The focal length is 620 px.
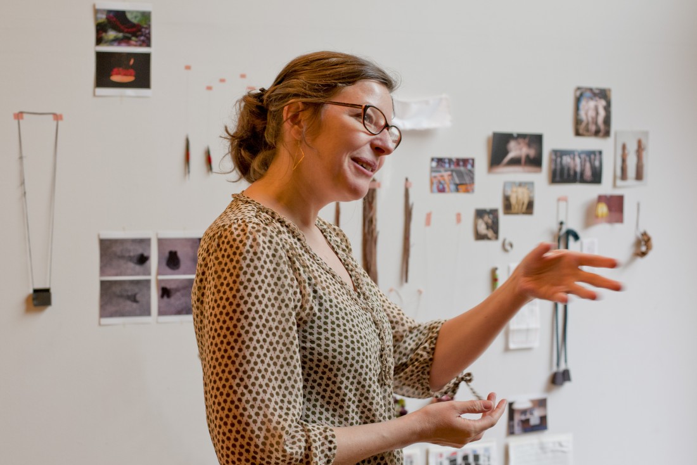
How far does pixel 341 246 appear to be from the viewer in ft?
4.01

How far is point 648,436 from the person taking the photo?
8.21 feet

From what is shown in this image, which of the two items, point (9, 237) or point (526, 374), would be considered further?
point (526, 374)

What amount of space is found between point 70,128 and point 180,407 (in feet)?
3.13

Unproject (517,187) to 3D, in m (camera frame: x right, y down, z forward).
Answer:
(0.64, -0.17, 2.31)

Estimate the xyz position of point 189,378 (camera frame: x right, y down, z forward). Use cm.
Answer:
(-52, 48, 201)

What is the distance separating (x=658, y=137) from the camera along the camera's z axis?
247cm

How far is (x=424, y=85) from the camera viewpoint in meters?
2.19

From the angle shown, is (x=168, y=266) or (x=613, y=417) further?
(x=613, y=417)

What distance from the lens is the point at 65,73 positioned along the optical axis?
1910 millimetres

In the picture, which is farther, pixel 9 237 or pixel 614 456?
pixel 614 456

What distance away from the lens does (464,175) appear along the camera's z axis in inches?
88.7

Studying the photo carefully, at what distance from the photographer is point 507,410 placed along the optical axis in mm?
2320

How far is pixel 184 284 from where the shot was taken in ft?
6.61

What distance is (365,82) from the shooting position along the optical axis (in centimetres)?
108

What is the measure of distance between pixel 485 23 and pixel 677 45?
0.86 meters

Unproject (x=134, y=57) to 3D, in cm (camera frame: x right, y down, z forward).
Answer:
(-68, -55, 195)

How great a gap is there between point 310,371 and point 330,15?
1.48 m

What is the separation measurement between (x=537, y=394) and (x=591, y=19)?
146 centimetres

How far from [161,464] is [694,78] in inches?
98.5

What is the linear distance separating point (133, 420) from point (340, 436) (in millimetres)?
1289
